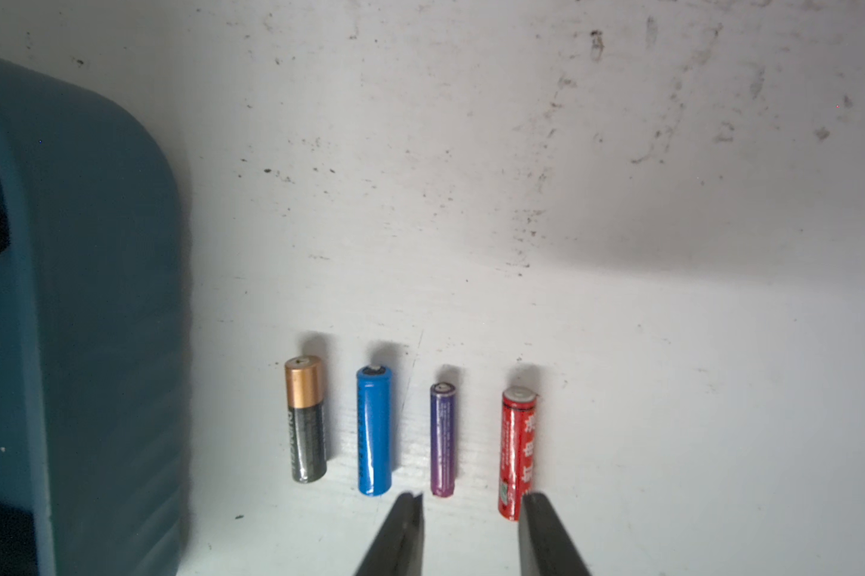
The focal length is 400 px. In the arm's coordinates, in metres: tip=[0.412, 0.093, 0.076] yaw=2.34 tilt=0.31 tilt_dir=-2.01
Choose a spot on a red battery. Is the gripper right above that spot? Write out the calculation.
Red battery: at (517, 414)
Going straight down, the gripper lands at: (481, 391)
Error right in the picture ≈ 0.014 m
Error up in the picture ≈ -0.003 m
Picture right, in the arm's axes = (cos(yaw), sin(yaw)) = (cos(2.34), sin(2.34)) = (-0.696, 0.718)
Picture up, in the arm's axes = (-sin(yaw), cos(yaw)) = (-0.718, -0.696)
Move = error right × picture right + error up × picture up = 0.014 × (-0.696, 0.718) + (-0.003) × (-0.718, -0.696) = (-0.008, 0.012) m
New position = tip + move = (0.412, 0.093) + (-0.008, 0.012) = (0.404, 0.105) m
Distance to move = √((-0.008)² + 0.012²) = 0.014 m
Lined up (within 0.02 m)? 0.014 < 0.02, so yes
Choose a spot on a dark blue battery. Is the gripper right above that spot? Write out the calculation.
Dark blue battery: at (374, 377)
Going straight down, the gripper lands at: (481, 391)
Error right in the picture ≈ -0.040 m
Error up in the picture ≈ 0.007 m
Picture right, in the arm's axes = (cos(yaw), sin(yaw)) = (cos(2.34), sin(2.34)) = (-0.696, 0.718)
Picture up, in the arm's axes = (-sin(yaw), cos(yaw)) = (-0.718, -0.696)
Move = error right × picture right + error up × picture up = -0.040 × (-0.696, 0.718) + 0.007 × (-0.718, -0.696) = (0.023, -0.034) m
New position = tip + move = (0.412, 0.093) + (0.023, -0.034) = (0.435, 0.059) m
Distance to move = √(0.023² + (-0.034)²) = 0.041 m
Lined up (within 0.02 m)? 0.041 ≥ 0.02, so no
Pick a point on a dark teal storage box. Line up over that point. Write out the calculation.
Dark teal storage box: at (56, 342)
Going straight down, the gripper lands at: (481, 391)
Error right in the picture ≈ -0.109 m
Error up in the picture ≈ 0.034 m
Picture right, in the arm's axes = (cos(yaw), sin(yaw)) = (cos(2.34), sin(2.34)) = (-0.696, 0.718)
Picture up, in the arm's axes = (-sin(yaw), cos(yaw)) = (-0.718, -0.696)
Move = error right × picture right + error up × picture up = -0.109 × (-0.696, 0.718) + 0.034 × (-0.718, -0.696) = (0.051, -0.102) m
New position = tip + move = (0.412, 0.093) + (0.051, -0.102) = (0.463, -0.009) m
Distance to move = √(0.051² + (-0.102)²) = 0.114 m
Already lined up (within 0.02 m)? 0.114 ≥ 0.02, so no
